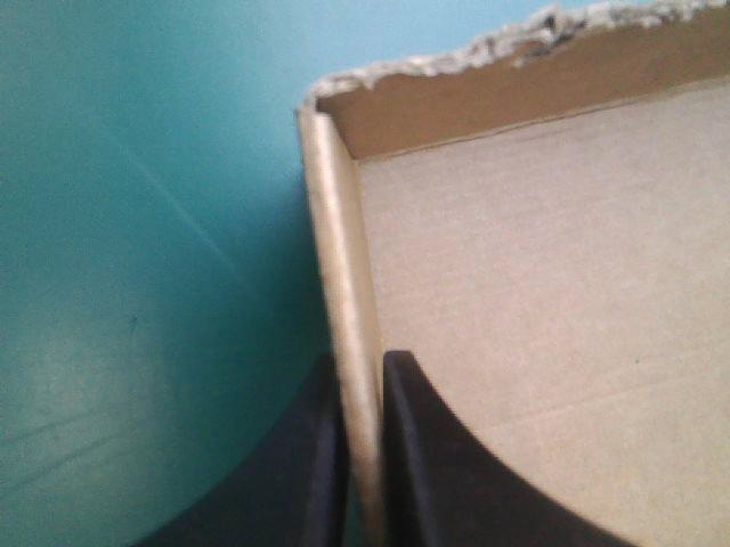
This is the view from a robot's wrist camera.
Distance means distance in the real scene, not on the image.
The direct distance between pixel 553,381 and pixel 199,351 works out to 118 millimetres.
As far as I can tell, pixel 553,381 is 192 millimetres from the camera.
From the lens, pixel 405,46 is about 179 millimetres away.
